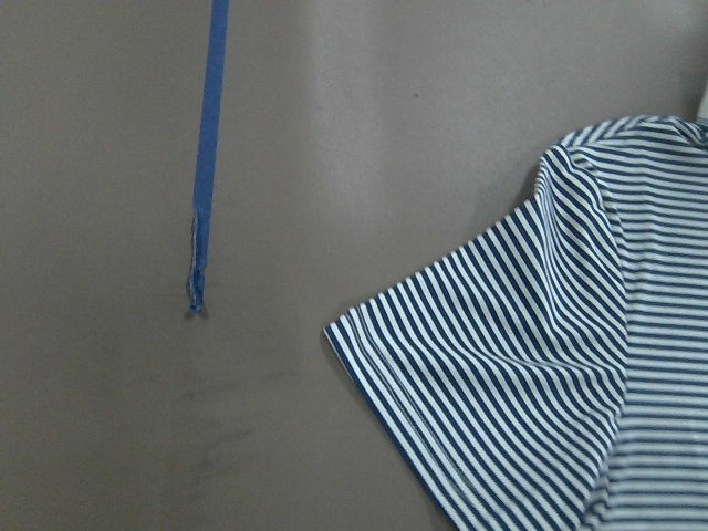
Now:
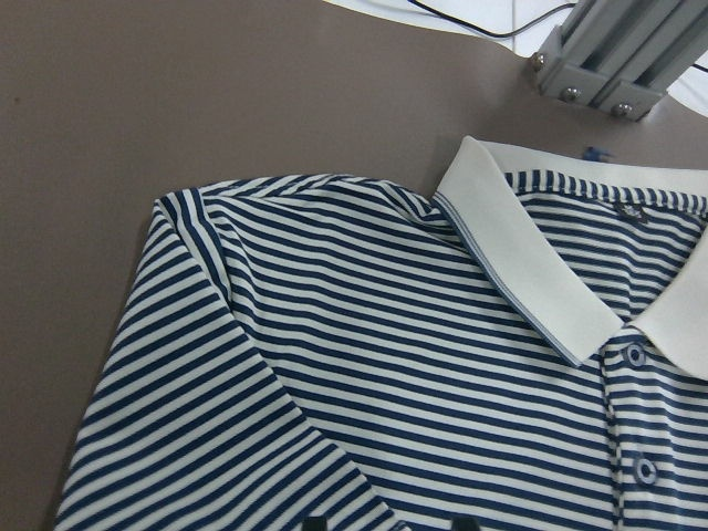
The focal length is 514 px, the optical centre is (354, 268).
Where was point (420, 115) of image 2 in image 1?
[669, 59]
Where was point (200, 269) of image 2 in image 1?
[590, 200]
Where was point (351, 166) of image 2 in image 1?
[637, 109]
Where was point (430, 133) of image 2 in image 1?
[679, 73]
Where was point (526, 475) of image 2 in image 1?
out of view
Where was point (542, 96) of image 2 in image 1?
out of view
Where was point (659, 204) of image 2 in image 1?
out of view
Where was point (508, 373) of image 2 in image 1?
out of view
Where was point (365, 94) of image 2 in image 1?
[629, 50]
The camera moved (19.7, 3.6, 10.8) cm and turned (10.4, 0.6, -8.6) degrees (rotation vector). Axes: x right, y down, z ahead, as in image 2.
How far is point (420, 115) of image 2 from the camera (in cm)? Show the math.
Match in image 1: (669, 59)
Lens distortion: small
With the camera's turn undone = (669, 59) rotated by (-10.4, -0.6, 8.6) degrees = (667, 207)
Shift in x = 667 - 420 = 247 px
Pixels from centre = 667 - 354 = 313 px
Depth = (focal length * move right - pixels from centre * move ahead) / shift = (514 * 19.7 - 313 * 10.8) / 247 = (10125.8 - 3380.4) / 247 = 6745.4 / 247 = 27.3 cm
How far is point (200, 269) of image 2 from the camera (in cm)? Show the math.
Match in image 1: (590, 200)
Lens distortion: small
With the camera's turn undone = (590, 200) rotated by (-10.4, -0.6, 8.6) degrees = (584, 329)
Shift in x = 584 - 200 = 384 px
Pixels from centre = 584 - 354 = 230 px
Depth = (focal length * move right - pixels from centre * move ahead) / shift = (514 * 19.7 - 230 * 10.8) / 384 = (10125.8 - 2484) / 384 = 7641.8 / 384 = 19.9 cm
